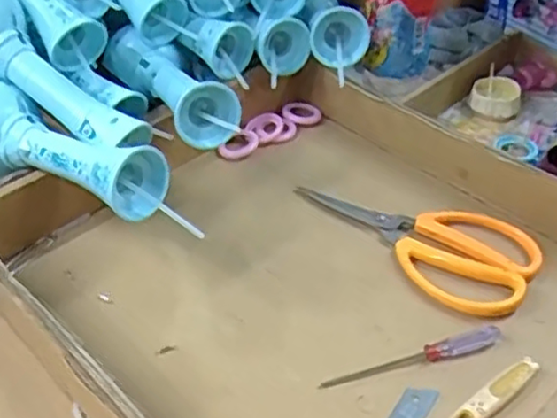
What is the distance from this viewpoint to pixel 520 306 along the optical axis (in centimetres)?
45.6

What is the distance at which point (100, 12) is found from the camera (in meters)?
0.575

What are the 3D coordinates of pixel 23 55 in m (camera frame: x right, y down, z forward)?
(-0.197, -0.118, 0.510)

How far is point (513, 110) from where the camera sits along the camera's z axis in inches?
24.39

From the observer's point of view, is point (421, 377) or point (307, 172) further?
point (307, 172)

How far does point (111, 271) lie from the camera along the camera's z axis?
19.07 inches

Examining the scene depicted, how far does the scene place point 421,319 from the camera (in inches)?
17.66

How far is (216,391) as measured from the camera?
41.3 centimetres

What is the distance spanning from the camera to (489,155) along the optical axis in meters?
0.522

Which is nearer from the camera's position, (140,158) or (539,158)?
(140,158)

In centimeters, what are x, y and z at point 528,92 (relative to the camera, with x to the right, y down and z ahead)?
(24.4, -11.4, 65.6)

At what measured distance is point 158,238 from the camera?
20.28 inches

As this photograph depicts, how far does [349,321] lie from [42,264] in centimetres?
22.7

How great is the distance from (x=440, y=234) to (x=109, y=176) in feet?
0.804

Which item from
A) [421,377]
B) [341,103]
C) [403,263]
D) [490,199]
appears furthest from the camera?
[341,103]

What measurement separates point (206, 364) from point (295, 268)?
101mm

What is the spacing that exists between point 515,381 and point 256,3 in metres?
0.395

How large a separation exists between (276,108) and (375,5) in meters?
0.126

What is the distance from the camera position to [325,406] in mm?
405

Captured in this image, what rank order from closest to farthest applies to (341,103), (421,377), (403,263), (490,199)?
(421,377)
(403,263)
(490,199)
(341,103)

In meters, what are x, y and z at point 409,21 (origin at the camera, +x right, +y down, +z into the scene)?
(0.111, -0.159, 0.569)

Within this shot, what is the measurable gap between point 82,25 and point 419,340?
1.152ft
